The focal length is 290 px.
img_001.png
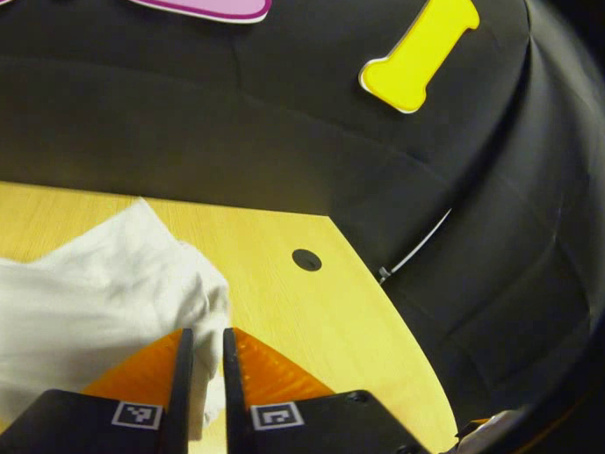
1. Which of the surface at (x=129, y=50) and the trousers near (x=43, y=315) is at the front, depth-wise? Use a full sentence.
Comparing the surface at (x=129, y=50) and the trousers near (x=43, y=315), the smaller distance from the camera belongs to the trousers near (x=43, y=315).
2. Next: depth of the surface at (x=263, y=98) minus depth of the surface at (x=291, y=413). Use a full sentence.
From the viewpoint, the surface at (x=263, y=98) is farther than the surface at (x=291, y=413) by approximately 0.223 m.
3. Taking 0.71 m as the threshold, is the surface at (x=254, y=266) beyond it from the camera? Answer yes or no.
No
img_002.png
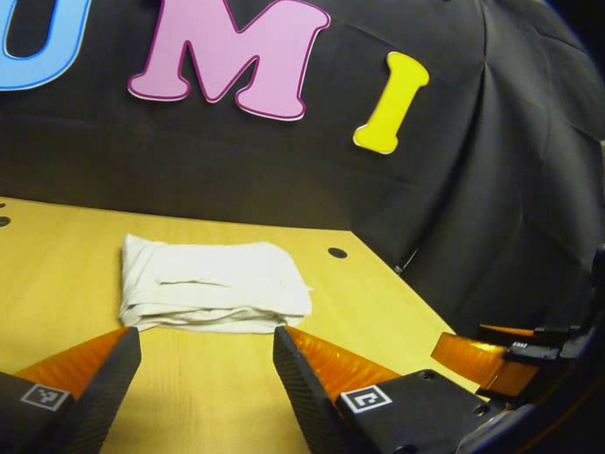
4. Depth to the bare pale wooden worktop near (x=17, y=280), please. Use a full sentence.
From where the picture was taken, the bare pale wooden worktop near (x=17, y=280) is about 0.276 m away.
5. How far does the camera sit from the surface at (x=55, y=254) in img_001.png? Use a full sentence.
From where the picture was taken, the surface at (x=55, y=254) in img_001.png is about 0.215 m away.
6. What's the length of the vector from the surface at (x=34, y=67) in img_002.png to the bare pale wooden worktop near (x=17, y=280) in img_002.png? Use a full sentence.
Going straight from the surface at (x=34, y=67) in img_002.png to the bare pale wooden worktop near (x=17, y=280) in img_002.png covers 0.460 m.
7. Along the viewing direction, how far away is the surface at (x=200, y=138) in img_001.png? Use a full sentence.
The distance between the lens and the surface at (x=200, y=138) in img_001.png is 0.310 m.
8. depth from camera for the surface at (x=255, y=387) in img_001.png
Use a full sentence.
The surface at (x=255, y=387) in img_001.png has a depth from the camera of 0.082 m.
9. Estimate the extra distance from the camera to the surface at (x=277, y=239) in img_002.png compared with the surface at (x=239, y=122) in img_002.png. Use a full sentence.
Compared with the surface at (x=239, y=122) in img_002.png, the surface at (x=277, y=239) in img_002.png is farther from the lens by 0.216 m.
